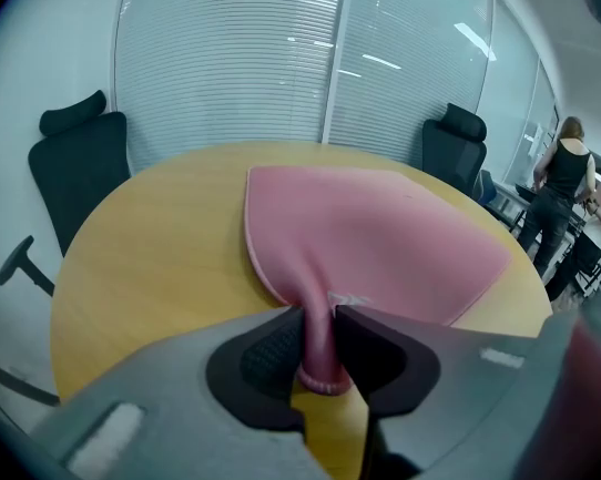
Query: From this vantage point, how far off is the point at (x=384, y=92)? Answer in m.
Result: 0.611 m
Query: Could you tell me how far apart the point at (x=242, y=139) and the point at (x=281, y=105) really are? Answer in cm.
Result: 24.3 cm
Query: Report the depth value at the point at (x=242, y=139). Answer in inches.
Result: 28.1 in
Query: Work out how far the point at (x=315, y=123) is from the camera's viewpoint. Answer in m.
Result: 0.710 m
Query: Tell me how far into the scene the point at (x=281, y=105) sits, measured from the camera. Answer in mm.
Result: 635 mm
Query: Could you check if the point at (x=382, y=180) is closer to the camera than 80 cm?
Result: yes
